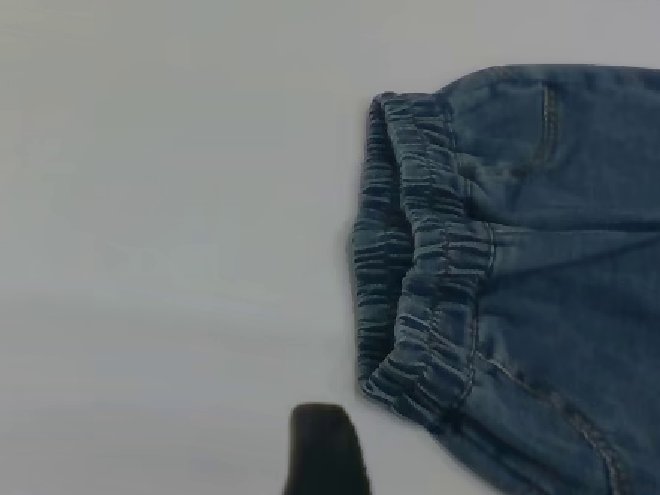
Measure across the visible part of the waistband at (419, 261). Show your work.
Physical size ≈ 8.3 cm
Endpoints: (353, 261), (493, 261)
Size in pixels = 493 - 353 = 140 px
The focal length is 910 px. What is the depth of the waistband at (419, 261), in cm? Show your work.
Depth = focal length * physical size / size in pixels = 910 * 8.3 / 140 = 54.0 cm
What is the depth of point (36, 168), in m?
0.584
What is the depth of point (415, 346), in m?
0.507
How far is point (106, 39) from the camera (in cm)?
66.3
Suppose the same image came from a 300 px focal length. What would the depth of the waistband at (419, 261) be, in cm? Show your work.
Depth = focal length * physical size / size in pixels = 300 * 8.3 / 140 = 17.8 cm
